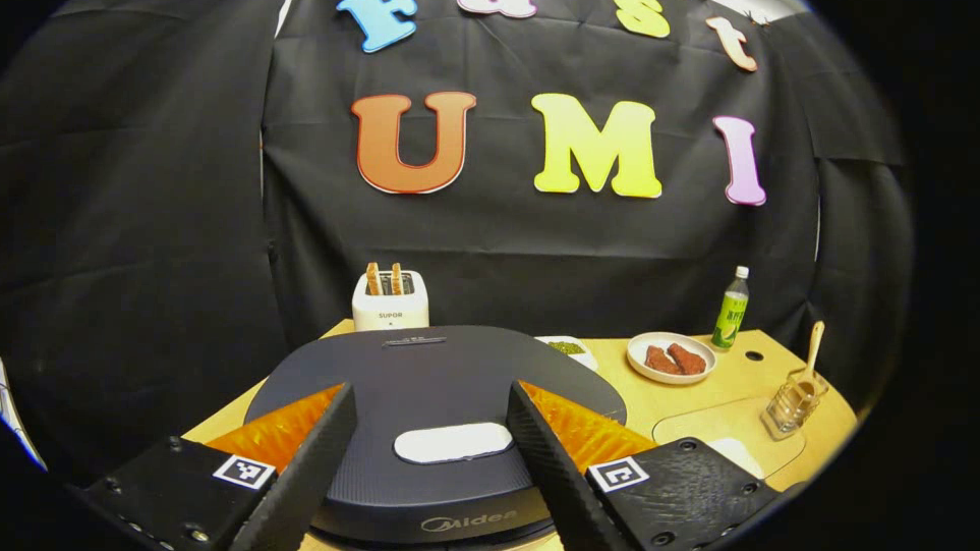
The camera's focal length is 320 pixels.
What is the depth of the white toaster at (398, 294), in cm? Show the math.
True size: about 12.4 cm
Edges: (352, 297), (426, 293)
Apparent size = sqrt((426 - 352)^2 + (297 - 293)^2) = 74 px
Depth = focal length * true size / apparent size = 320 * 12.4 / 74 = 53.6 cm
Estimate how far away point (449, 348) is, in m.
0.26
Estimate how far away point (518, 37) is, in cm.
66.0
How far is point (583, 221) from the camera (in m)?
0.74
